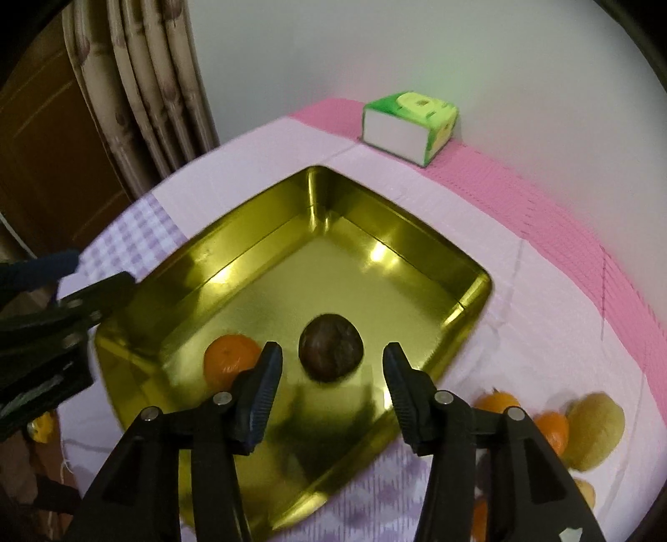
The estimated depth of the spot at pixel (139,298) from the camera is 0.147 metres.
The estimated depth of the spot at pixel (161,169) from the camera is 0.764 metres.
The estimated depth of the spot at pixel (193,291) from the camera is 0.189 metres.
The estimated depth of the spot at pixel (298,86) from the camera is 0.452 metres.
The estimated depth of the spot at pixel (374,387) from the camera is 0.159 metres.
